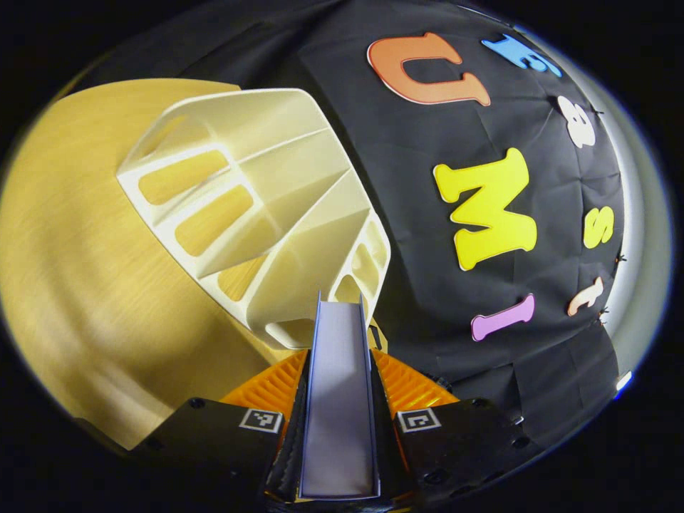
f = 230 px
closest to lens, the surface at (215, 241) or the book at (338, 399) ... the book at (338, 399)
depth of the surface at (320, 130) ... 282 millimeters
farther item, the surface at (216, 335) vs the surface at (158, 257) ... the surface at (216, 335)
foreground pick, the surface at (172, 298) vs the surface at (385, 280) ... the surface at (172, 298)
the surface at (201, 344) distance from viewpoint ... 210 millimeters
